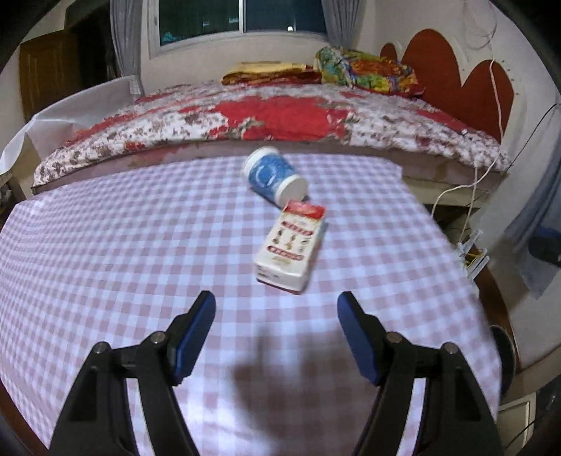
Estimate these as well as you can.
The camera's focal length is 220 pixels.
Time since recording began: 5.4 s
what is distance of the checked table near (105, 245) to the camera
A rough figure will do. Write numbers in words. Two hundred sixty-six millimetres
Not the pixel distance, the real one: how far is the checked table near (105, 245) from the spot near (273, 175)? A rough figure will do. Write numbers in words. Two hundred eighty-eight millimetres
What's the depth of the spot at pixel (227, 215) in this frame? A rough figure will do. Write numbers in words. Three hundred five millimetres
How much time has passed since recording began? 5.4 s
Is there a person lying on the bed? No, nobody is lying on the bed.
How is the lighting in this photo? The room is brightly and fairly evenly lit.
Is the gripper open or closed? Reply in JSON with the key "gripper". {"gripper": "open"}
